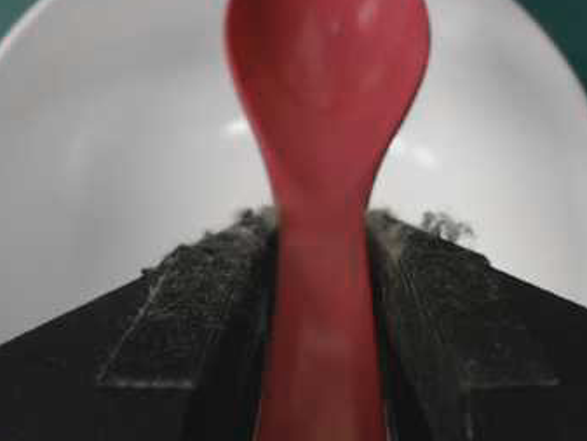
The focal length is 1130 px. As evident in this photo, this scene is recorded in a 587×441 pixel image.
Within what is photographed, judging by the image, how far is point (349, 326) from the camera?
0.132 m

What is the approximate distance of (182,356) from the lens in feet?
0.328

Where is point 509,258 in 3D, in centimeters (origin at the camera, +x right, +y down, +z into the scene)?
(5.4, 1.0, 28.3)

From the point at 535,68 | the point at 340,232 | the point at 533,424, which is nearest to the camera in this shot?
the point at 533,424

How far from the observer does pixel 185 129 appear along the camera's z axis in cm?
30.2

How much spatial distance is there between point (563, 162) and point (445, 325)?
170mm

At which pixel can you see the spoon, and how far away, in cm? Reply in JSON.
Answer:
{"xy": [326, 54], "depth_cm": 17.3}

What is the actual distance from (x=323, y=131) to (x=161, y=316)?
0.196ft

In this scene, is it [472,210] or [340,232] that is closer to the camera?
[340,232]

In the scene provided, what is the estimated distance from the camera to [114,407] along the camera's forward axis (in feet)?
0.285

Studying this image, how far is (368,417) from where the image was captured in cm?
12.2

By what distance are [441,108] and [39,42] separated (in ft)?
0.336

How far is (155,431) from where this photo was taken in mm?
88

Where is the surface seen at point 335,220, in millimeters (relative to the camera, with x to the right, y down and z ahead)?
(5, 0, 147)

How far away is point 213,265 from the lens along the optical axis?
12.8cm

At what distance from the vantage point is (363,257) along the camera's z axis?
14.2 centimetres

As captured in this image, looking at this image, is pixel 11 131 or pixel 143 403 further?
pixel 11 131

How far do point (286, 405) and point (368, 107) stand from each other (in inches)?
2.25

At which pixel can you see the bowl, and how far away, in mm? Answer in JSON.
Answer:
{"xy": [93, 159], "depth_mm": 291}
